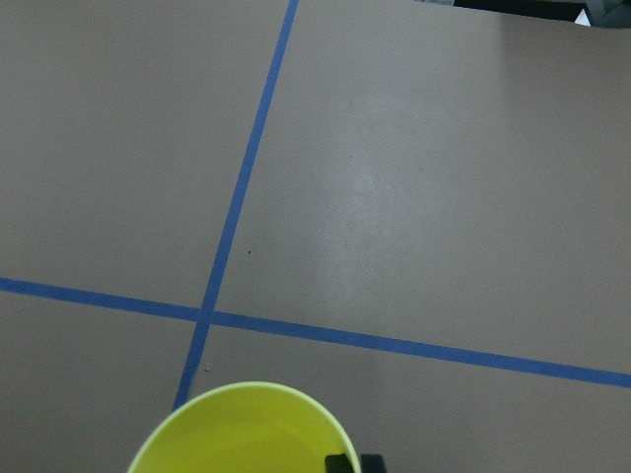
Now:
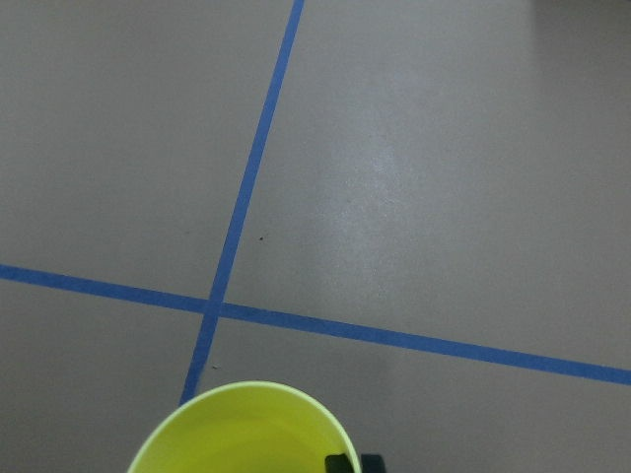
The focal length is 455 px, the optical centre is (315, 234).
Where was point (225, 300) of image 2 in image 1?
[216, 308]
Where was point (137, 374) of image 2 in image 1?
[135, 378]
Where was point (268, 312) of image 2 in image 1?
[256, 320]
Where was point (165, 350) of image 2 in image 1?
[160, 355]
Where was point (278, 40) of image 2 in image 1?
[265, 68]
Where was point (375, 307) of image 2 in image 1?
[354, 314]
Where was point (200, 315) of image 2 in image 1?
[193, 323]
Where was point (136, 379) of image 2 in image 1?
[134, 382]
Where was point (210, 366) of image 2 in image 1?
[202, 369]
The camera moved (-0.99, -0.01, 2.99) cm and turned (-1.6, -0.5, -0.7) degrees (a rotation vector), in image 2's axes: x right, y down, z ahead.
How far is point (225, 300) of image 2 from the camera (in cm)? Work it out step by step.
Same point in image 1: (216, 308)
Lens distortion: small
Corrected for the turn = (216, 308) rotated by (1.6, 0.5, 0.7) degrees = (220, 294)
Disparity in y = 294 - 300 = -6 px, too small to triangulate
Depth by eye ≈ 31.3 cm
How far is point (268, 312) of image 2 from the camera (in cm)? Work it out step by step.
Same point in image 1: (256, 320)
Lens distortion: small
Corrected for the turn = (256, 320) rotated by (1.6, 0.5, 0.7) degrees = (259, 306)
Disparity in x = 259 - 268 = -9 px, too small to triangulate
Depth by eye ≈ 31.1 cm
